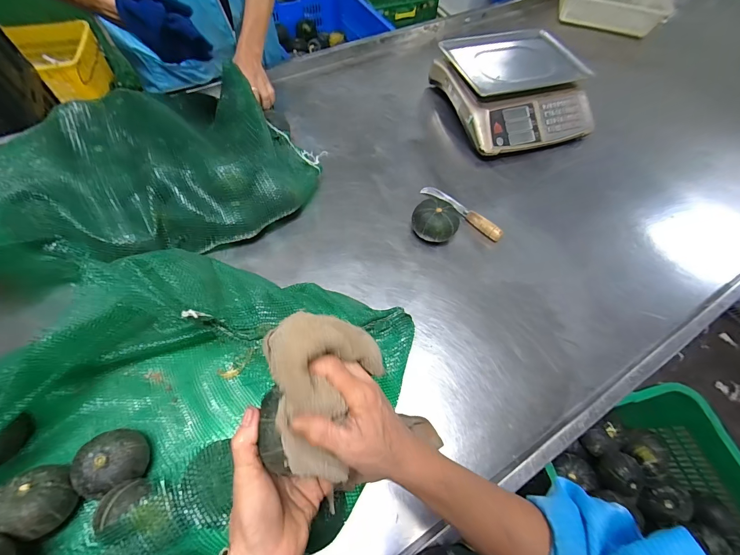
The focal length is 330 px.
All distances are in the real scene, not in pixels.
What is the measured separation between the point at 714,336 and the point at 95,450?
6.772 ft

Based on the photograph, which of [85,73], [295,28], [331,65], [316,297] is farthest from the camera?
[85,73]

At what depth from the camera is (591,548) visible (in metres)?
0.263

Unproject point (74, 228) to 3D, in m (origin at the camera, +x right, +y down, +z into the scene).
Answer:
(-0.475, -0.079, 0.538)

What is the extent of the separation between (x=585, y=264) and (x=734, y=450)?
504 mm

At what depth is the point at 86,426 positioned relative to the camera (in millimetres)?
497

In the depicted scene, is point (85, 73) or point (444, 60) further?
point (85, 73)

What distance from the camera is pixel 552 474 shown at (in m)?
0.678

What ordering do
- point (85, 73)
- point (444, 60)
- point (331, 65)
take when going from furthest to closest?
1. point (85, 73)
2. point (331, 65)
3. point (444, 60)

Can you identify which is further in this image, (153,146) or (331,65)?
(331,65)

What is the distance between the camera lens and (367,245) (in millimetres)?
688

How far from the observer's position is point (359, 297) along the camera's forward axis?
63.3 cm

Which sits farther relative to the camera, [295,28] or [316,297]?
[295,28]

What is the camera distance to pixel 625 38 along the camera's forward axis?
1.145 m

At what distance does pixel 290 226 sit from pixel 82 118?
17.20 inches

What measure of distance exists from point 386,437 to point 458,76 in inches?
33.72

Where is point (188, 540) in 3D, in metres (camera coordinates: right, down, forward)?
(-0.198, 0.287, 0.364)

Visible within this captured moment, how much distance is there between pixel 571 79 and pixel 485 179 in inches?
13.54

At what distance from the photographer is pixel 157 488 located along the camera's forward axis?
37.0 centimetres

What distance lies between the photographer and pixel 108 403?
0.514 meters

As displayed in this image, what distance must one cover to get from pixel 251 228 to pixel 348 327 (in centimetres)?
42.2

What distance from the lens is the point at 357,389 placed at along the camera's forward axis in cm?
28.3

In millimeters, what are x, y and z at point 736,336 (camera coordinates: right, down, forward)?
(1531, 245, 1398)
